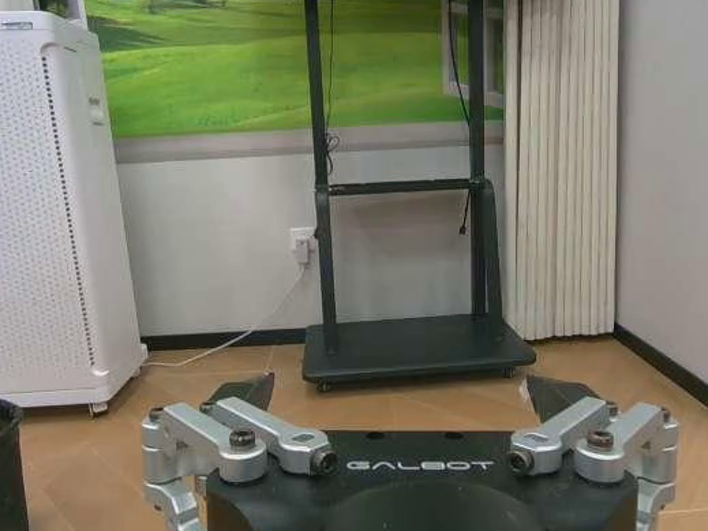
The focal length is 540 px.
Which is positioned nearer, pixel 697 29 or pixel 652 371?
pixel 697 29

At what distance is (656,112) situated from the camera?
5.034 feet

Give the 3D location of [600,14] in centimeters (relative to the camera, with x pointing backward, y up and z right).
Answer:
(-162.0, 78.4, 77.0)

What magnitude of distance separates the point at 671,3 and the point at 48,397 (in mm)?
2035

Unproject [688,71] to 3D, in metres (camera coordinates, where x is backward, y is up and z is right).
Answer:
(-1.387, 0.521, 0.898)

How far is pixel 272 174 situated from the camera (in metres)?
1.88

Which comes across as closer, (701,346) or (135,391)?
(701,346)

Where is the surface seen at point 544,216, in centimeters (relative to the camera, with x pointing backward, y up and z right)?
(-175.9, 16.4, 63.8)

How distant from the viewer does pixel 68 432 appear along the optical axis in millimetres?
1466

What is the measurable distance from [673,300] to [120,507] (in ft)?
5.06

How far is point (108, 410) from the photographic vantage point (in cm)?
157.9

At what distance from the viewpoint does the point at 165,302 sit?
1982mm

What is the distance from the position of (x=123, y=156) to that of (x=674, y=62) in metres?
1.75

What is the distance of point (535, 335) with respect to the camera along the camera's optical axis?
1842mm

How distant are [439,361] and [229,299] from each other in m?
0.83

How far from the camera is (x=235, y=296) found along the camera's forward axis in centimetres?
197.8

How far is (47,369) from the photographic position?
58.04 inches

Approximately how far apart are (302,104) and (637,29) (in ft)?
3.57

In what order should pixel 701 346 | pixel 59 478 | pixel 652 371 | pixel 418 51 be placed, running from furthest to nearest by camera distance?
pixel 418 51
pixel 652 371
pixel 701 346
pixel 59 478

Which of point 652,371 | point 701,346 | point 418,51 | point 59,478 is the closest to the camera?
point 59,478

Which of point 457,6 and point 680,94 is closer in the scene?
point 680,94

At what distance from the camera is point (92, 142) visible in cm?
148.0

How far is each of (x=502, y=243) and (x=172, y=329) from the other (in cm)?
124.1
